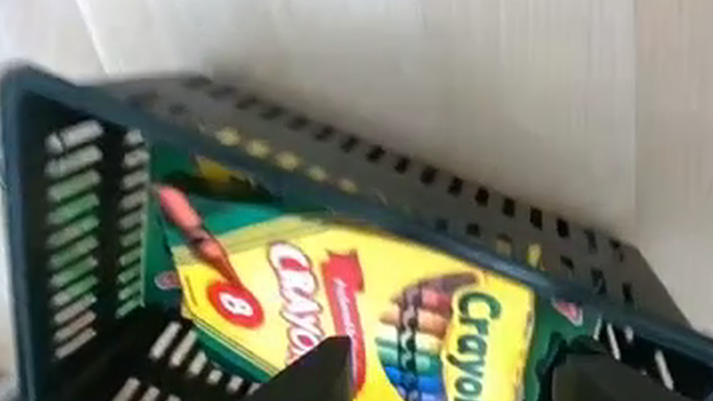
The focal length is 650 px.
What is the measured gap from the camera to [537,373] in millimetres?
149

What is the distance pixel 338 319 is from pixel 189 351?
0.180 ft

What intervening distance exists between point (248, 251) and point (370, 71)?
0.180 feet

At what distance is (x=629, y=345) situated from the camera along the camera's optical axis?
0.448 ft

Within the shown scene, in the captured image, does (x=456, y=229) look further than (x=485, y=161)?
No

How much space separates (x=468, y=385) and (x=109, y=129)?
0.341 ft

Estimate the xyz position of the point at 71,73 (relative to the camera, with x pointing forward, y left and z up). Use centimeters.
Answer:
(19.3, 8.2, 3.6)

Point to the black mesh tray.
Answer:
(71, 267)

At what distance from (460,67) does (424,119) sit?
0.016m

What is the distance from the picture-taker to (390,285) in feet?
0.486

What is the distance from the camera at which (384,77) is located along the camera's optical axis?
167 millimetres

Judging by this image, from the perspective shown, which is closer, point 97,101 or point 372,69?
point 97,101

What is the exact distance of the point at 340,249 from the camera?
147mm

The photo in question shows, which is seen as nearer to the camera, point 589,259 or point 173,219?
point 589,259

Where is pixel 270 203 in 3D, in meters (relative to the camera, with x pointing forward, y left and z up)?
(0.150, 0.019, -0.001)

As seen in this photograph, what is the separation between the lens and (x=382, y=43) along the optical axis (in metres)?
0.163

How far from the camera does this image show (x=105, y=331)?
0.179 m

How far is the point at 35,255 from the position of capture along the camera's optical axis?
0.147 metres

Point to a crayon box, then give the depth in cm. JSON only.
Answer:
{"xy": [342, 317], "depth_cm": 15.7}
